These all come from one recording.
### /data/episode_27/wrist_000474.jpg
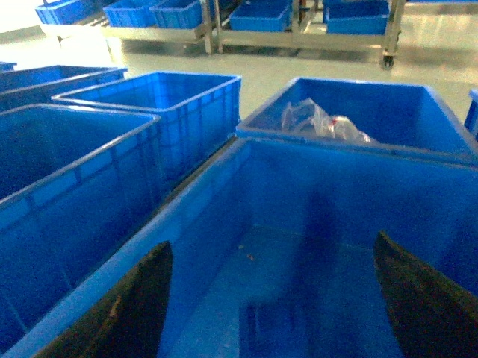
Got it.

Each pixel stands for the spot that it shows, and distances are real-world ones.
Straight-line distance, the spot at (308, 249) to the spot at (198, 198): 22 centimeters.
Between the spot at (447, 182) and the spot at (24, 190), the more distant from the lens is the spot at (447, 182).
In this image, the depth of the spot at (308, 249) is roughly 46 centimeters.
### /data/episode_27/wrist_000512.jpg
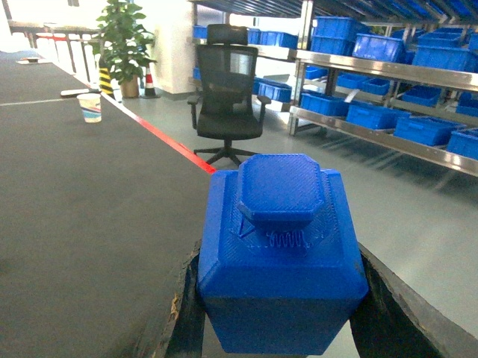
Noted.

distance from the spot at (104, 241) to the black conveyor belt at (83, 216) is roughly 10 centimeters
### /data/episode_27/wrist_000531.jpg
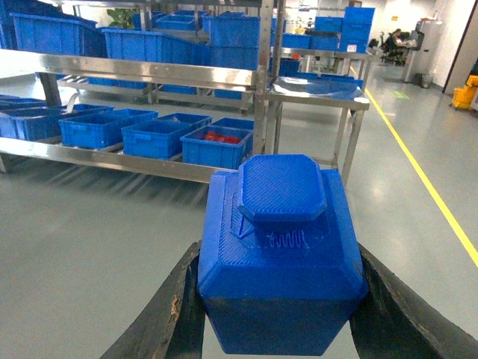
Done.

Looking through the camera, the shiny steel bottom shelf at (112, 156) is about 182 centimeters away.
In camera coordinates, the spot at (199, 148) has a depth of 171 centimeters.
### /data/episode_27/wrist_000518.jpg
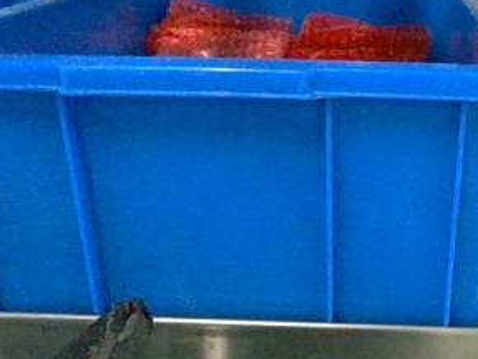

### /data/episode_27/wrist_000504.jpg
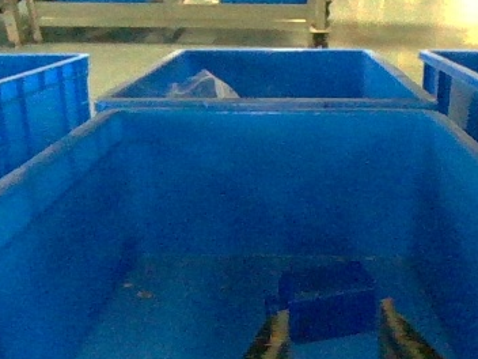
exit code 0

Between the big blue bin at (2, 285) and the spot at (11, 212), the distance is 4 centimeters.
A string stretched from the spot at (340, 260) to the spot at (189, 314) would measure 16 centimeters.
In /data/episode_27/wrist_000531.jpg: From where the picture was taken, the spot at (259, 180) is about 8 centimeters away.
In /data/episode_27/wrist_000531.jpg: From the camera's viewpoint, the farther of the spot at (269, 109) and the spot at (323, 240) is the spot at (269, 109).
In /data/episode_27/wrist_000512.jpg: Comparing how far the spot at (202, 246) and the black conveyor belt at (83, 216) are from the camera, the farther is the black conveyor belt at (83, 216).
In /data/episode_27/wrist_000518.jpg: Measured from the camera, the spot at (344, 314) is 38 centimeters away.
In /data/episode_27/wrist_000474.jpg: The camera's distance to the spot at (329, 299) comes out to 38 centimeters.
